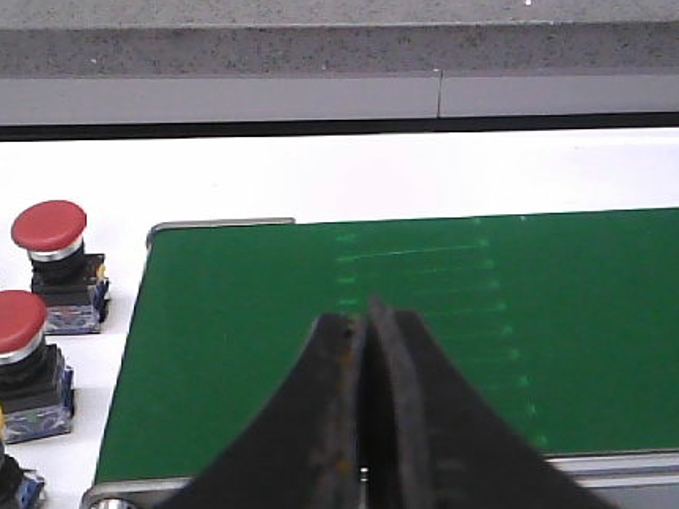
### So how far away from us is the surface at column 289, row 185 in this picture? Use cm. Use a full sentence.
The surface at column 289, row 185 lies at roughly 55.9 centimeters from the camera.

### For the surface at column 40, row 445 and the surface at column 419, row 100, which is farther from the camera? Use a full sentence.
From the camera's viewpoint, the farther of the surface at column 40, row 445 and the surface at column 419, row 100 is the surface at column 419, row 100.

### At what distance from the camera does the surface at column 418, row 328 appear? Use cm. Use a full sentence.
Seen from the camera, the surface at column 418, row 328 lies at a depth of 11.0 centimeters.

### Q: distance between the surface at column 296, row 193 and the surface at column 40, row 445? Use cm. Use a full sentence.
The actual distance between the surface at column 296, row 193 and the surface at column 40, row 445 is close to 23.4 centimeters.

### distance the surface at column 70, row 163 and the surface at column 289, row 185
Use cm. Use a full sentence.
The surface at column 70, row 163 and the surface at column 289, row 185 are 16.8 centimeters apart.

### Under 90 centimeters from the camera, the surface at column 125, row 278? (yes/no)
yes

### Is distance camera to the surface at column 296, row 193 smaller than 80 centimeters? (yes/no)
yes

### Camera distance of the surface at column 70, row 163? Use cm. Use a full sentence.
The surface at column 70, row 163 sits 58.4 centimeters from the camera.

